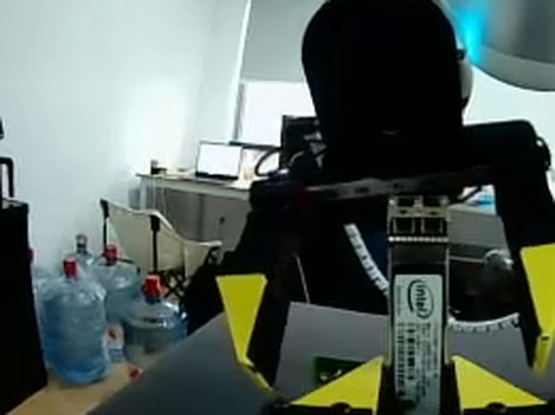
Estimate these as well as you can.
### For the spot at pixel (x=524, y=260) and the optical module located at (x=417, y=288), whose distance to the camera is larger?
The spot at pixel (x=524, y=260)

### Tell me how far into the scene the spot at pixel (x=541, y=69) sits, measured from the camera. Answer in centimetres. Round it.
26 cm

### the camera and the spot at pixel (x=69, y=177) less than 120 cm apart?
No

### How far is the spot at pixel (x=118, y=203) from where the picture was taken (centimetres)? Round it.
260 cm

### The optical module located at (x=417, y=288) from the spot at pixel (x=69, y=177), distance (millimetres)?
2381 mm

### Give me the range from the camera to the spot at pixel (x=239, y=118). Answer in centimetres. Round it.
336 cm

